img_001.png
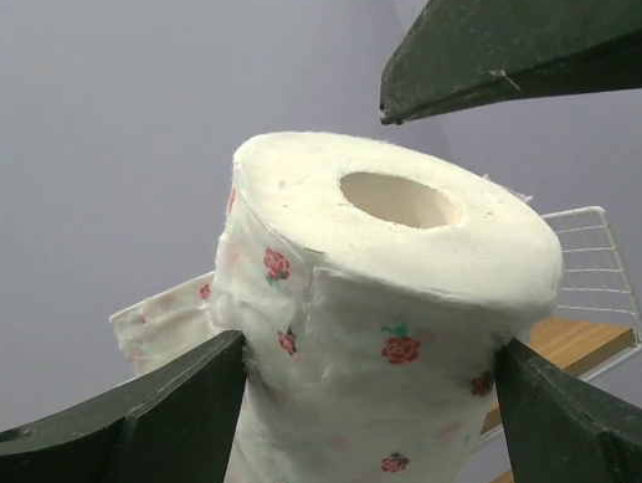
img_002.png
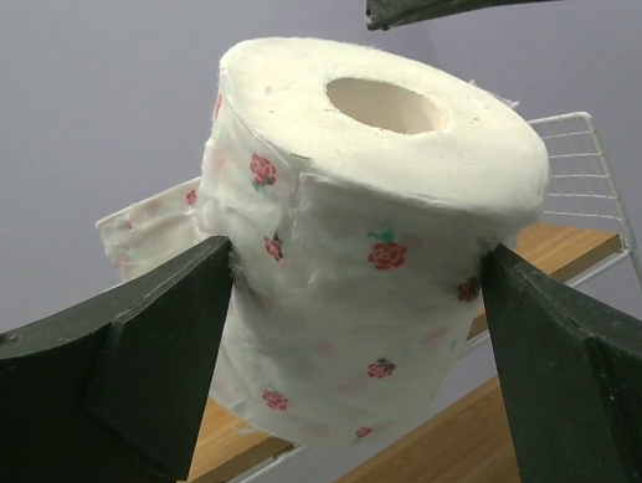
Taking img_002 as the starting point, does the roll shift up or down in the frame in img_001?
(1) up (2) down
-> (2) down
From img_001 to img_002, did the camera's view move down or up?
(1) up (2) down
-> (2) down
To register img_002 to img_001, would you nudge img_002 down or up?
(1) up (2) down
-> (2) down
